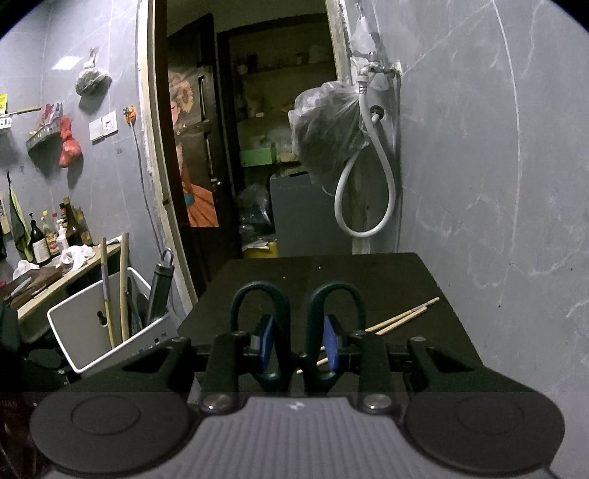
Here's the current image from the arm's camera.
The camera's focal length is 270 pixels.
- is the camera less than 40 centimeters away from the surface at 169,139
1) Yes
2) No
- 2) No
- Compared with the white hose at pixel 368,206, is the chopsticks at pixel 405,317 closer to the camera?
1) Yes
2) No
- 1) Yes
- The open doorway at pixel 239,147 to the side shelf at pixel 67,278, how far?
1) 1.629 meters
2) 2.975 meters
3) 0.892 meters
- 1) 1.629 meters
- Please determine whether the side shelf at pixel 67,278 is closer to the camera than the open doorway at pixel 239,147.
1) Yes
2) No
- 1) Yes
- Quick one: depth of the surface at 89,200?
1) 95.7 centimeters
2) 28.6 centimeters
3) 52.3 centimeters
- 1) 95.7 centimeters
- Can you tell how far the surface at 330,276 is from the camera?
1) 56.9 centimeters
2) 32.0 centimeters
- 1) 56.9 centimeters
